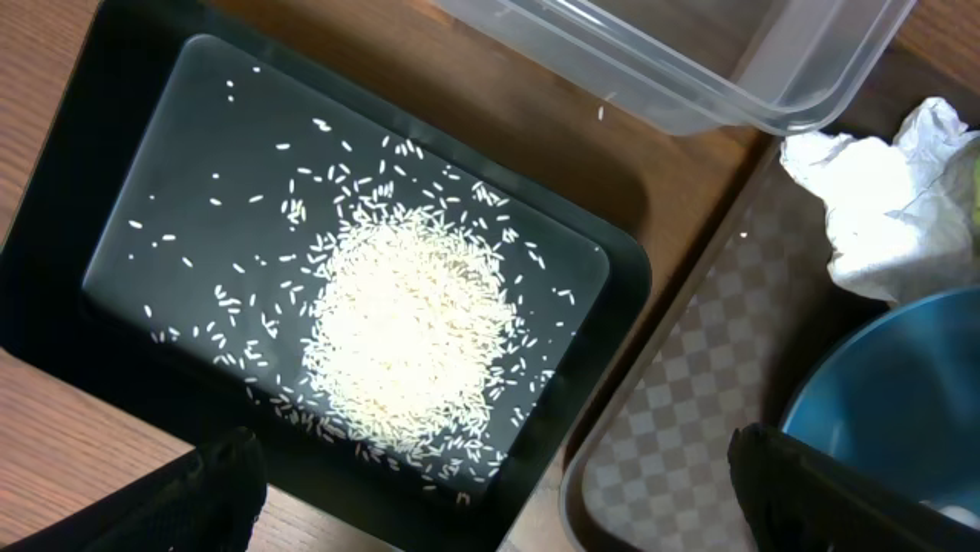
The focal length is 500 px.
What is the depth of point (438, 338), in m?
0.27
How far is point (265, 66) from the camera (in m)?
0.25
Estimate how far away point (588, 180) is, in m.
0.26
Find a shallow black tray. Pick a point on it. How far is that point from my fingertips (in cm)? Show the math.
Where the fingertips would meet: pixel (488, 452), depth: about 9.5 cm
Shallow black tray: pixel (92, 353), depth: about 25.3 cm
Forward = object depth - fingertip depth = 25.3 - 9.5 = 15.8 cm
Right of the fingertips: about -20.5 cm
Down from the fingertips: about 0.6 cm
Straight-line distance = sqrt(forward^2 + right^2 + down^2) = sqrt(15.8^2 + (-20.5)^2 + 0.6^2) = 25.9 cm
